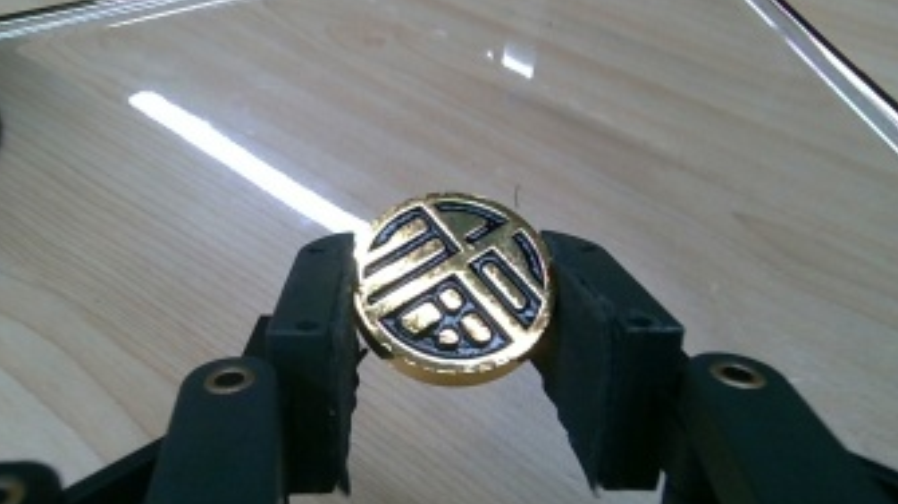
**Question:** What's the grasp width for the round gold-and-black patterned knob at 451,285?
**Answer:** That'd be about 1.2 inches.

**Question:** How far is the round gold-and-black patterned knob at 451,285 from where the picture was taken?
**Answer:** The camera is 3.6 inches from the round gold-and-black patterned knob at 451,285.

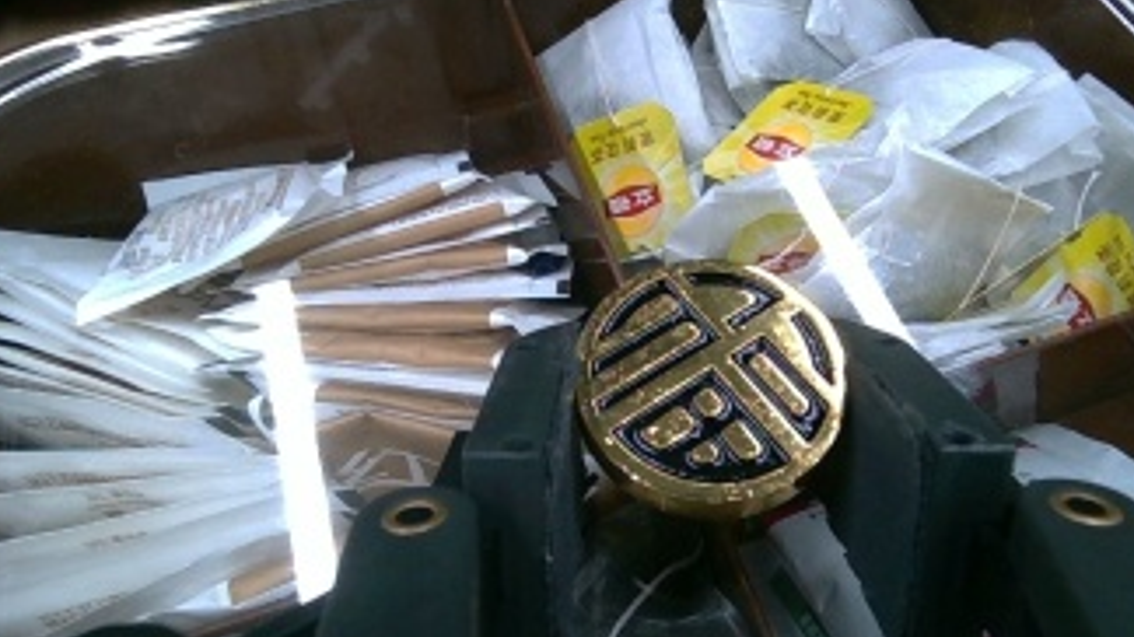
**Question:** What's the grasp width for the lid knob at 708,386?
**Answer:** That'd be about 1.2 inches.

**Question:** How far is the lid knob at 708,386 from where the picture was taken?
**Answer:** The camera is 3.5 inches from the lid knob at 708,386.

